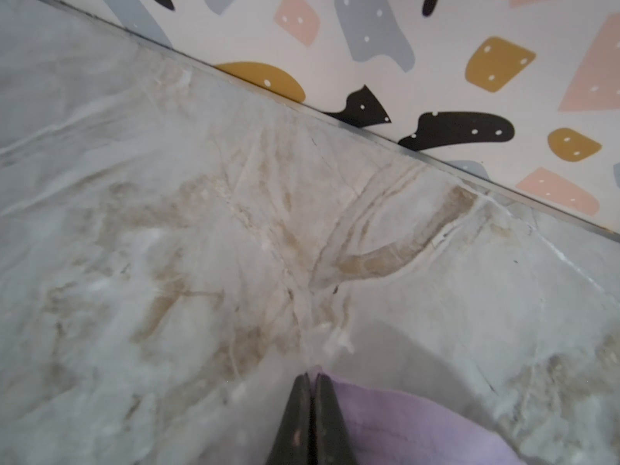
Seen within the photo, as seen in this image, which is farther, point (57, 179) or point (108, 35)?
point (108, 35)

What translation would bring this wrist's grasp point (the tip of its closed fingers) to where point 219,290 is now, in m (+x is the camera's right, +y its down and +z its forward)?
(-0.036, -0.034, 0.008)

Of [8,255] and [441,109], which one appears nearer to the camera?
[8,255]

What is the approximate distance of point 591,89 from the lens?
0.109m

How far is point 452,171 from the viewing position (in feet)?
0.449

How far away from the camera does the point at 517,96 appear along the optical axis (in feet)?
0.396

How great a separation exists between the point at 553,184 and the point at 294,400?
0.185m

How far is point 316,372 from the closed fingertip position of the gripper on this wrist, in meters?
0.007

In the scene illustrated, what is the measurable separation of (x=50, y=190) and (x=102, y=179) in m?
0.017

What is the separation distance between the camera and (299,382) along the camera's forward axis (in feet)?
0.285

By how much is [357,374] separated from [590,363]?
11.3 centimetres

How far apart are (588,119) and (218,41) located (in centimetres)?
18.3

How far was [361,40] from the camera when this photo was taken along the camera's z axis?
121mm

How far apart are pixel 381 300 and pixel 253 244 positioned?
5.8 centimetres

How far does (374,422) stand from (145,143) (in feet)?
0.454

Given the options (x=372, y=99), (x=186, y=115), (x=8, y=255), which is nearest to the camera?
(x=8, y=255)

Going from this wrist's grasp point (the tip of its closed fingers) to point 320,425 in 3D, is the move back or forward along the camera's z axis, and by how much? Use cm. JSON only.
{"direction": "back", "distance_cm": 2.5}

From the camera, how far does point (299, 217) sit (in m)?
0.114

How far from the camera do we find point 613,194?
0.148 m

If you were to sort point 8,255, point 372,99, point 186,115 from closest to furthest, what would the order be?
point 8,255
point 186,115
point 372,99

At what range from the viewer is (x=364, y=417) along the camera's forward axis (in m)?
0.092

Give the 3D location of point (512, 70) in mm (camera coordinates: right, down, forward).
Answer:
(87, -65, 112)

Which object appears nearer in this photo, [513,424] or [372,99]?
[513,424]

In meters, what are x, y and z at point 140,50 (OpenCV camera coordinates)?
(-0.080, -0.080, 0.128)

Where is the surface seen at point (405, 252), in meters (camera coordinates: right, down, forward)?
(0.043, 0.009, 0.117)

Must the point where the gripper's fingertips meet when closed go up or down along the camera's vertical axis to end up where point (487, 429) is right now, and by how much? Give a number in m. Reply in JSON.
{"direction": "down", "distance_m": 0.019}

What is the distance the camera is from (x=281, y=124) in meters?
0.129
